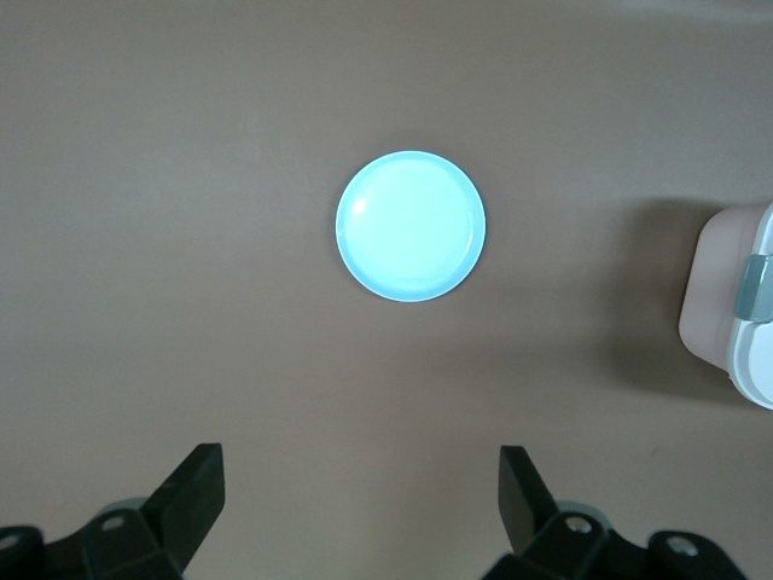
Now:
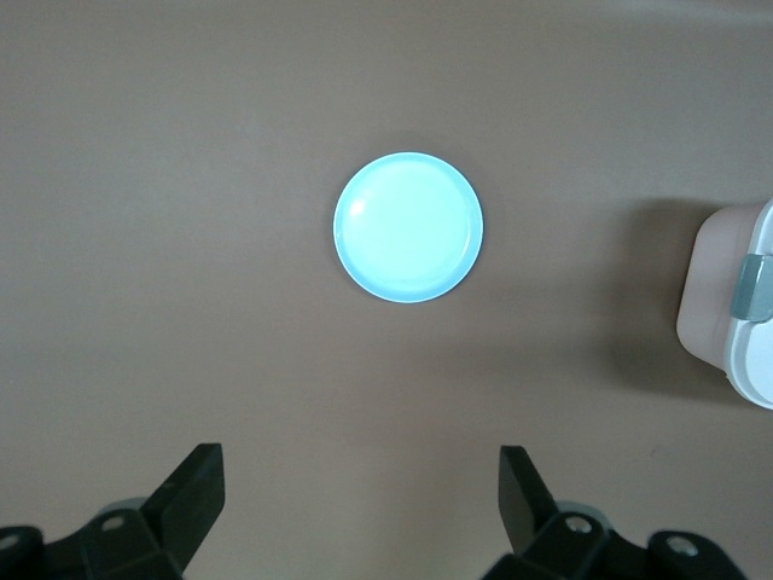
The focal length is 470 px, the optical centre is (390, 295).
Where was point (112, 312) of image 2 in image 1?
[113, 310]
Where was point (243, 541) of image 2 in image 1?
[243, 540]
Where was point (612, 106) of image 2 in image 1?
[616, 106]
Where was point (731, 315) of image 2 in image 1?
[734, 316]
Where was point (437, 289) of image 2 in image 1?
[439, 288]
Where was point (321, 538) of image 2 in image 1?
[322, 537]
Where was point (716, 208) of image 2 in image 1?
[720, 208]
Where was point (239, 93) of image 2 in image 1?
[242, 91]
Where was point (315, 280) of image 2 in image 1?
[317, 279]
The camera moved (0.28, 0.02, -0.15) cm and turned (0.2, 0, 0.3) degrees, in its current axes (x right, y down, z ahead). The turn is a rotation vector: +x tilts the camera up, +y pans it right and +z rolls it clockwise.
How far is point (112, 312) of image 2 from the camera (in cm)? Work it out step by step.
Same point in image 1: (113, 310)
Lens distortion: small
With the camera's turn undone = (113, 310) rotated by (-0.2, 0, -0.3) degrees = (113, 313)
Shift in x = 113 - 112 = 1 px, too small to triangulate
Depth by eye ≈ 61.7 cm
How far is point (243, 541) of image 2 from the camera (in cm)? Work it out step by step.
Same point in image 1: (243, 540)
Lens distortion: small
With the camera's turn undone = (243, 540) rotated by (-0.2, 0, -0.3) degrees = (244, 543)
Shift in y = 543 - 541 = 2 px, too small to triangulate
Depth by eye ≈ 65.9 cm
